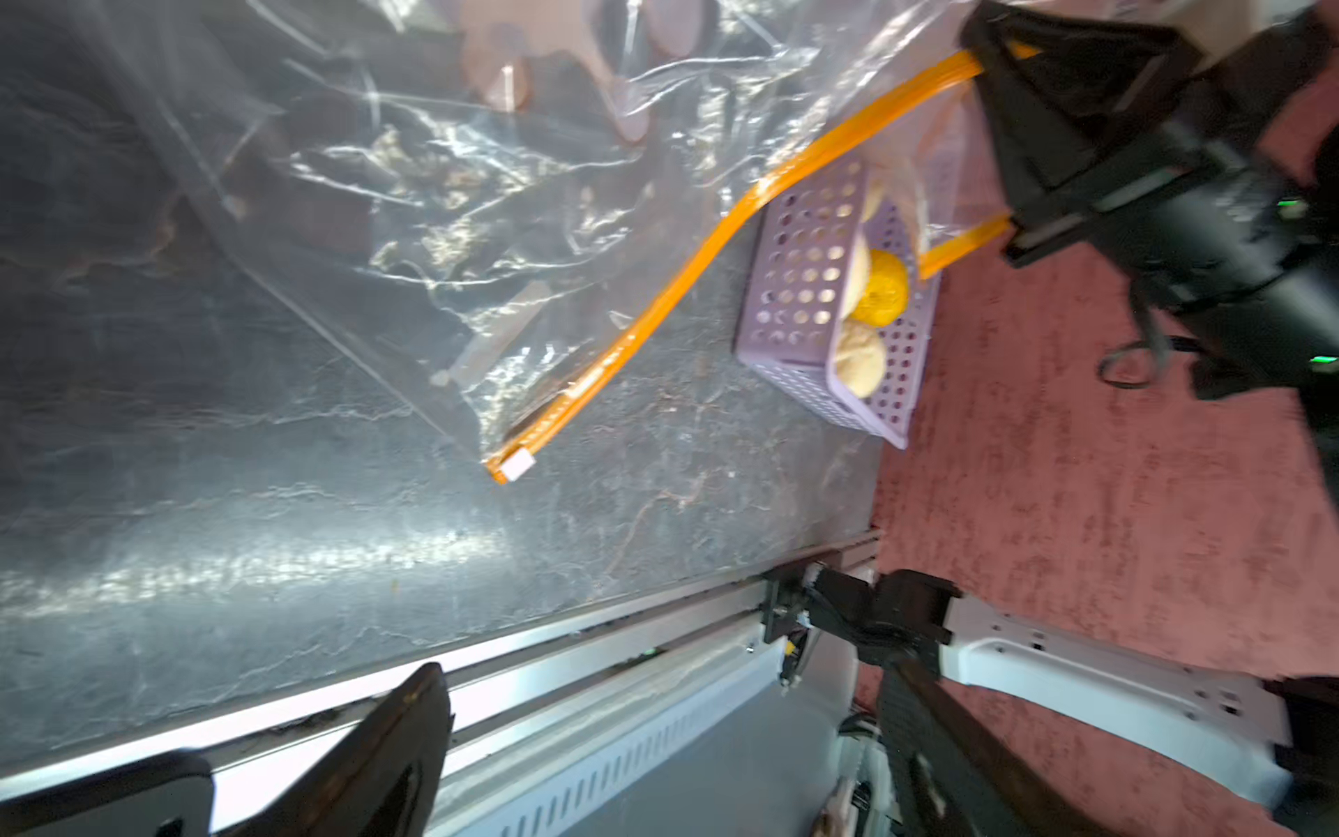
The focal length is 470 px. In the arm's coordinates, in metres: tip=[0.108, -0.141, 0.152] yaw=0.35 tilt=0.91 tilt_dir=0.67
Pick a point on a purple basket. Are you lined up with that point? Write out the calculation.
Purple basket: at (802, 263)
Spot straight below the gripper: (381, 498)
Gap right in the image ≈ 0.279 m
Gap up in the image ≈ 0.098 m
Image right, in the arm's axes = (cos(yaw), sin(yaw)) = (cos(0.35), sin(0.35)) = (0.939, 0.343)
Image up, in the arm's axes = (-sin(yaw), cos(yaw)) = (-0.343, 0.939)
Move = gap right * image right + gap up * image up = 0.279 * (0.939, 0.343) + 0.098 * (-0.343, 0.939) = (0.228, 0.188) m
Goal = tip + move = (0.108, -0.141) + (0.228, 0.188) = (0.336, 0.047) m
Length of the move = sqrt(0.228^2 + 0.188^2) = 0.296 m
Lined up (within 0.02 m)? 0.296 >= 0.02, so no
